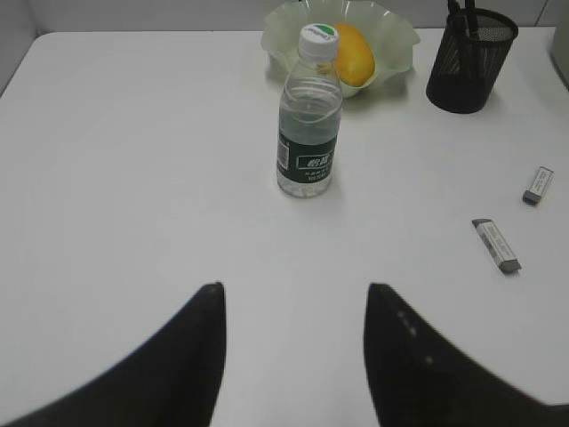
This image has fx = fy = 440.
Q1. For 'the gripper does not have the eraser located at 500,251 on its ___ side' to be inaccurate in the camera view, which word goes in the blank, left or right?
Options: left | right
A1. right

Q2. To move the view from the eraser over to the bottle located at 311,100, should the camera pan left or right?
Options: left | right
A2. left

Q3. If the picture were mirrored top-to-bottom, would the bottle located at 311,100 then sit nearer the bottom edge than the eraser?
Options: yes | no
A3. yes

Q4. If you swept your eyes up from the bottom edge of the picture, which of the eraser or the bottle located at 311,100 would you come to first?
Options: the bottle | the eraser
A4. the eraser

